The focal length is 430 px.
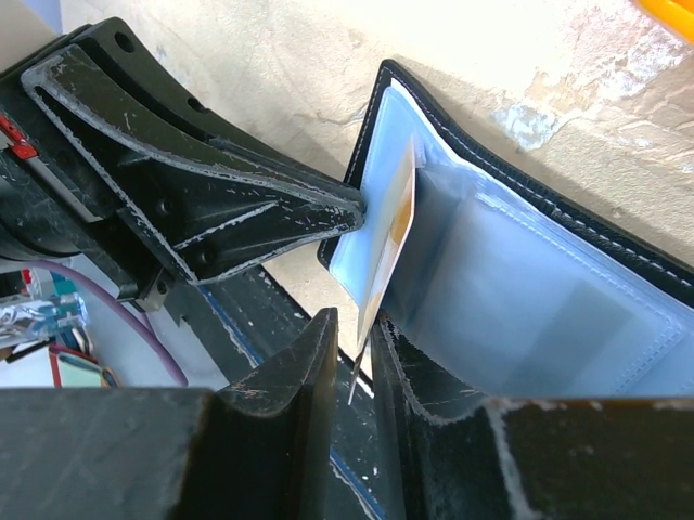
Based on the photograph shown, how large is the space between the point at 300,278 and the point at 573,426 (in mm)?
217

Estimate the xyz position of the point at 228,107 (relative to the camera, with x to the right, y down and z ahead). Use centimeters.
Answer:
(-7.8, -9.8, 26.1)

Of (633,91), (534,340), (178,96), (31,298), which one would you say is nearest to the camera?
(633,91)

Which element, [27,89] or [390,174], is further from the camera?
[390,174]

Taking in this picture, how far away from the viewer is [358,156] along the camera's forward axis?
0.615 ft

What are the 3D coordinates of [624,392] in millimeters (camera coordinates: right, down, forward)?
(80, 37, 125)

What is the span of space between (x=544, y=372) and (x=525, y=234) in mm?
47

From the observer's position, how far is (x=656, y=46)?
4.31 inches

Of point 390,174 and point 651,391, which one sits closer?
point 651,391

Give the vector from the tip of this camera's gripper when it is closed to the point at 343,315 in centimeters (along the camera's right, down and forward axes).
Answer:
(-0.5, 0.8, 7.4)

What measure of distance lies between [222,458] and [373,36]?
17.7cm

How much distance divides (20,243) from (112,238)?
0.155 ft

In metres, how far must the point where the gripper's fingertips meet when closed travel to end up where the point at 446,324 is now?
0.042

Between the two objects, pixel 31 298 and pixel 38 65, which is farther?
pixel 31 298

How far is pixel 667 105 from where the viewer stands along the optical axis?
0.111m

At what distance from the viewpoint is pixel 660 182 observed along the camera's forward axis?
0.115m

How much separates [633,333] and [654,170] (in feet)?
0.150

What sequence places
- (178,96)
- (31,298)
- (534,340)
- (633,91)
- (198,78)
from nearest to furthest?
(633,91) < (534,340) < (178,96) < (198,78) < (31,298)

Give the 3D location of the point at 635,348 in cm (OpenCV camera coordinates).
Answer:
(8.0, 2.3, 12.1)

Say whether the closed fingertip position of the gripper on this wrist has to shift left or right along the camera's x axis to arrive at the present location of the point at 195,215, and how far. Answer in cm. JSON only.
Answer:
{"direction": "left", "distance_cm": 6.6}

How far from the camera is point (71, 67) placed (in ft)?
0.442

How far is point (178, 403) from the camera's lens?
3.3cm

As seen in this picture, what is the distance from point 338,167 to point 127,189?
9.1 cm

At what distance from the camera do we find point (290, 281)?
25.2 centimetres

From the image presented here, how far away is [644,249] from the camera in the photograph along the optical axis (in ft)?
0.382

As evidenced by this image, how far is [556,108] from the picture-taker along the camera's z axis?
5.11 inches

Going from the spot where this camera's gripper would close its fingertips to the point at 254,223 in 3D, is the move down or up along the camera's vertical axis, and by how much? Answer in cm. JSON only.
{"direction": "up", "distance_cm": 3.6}
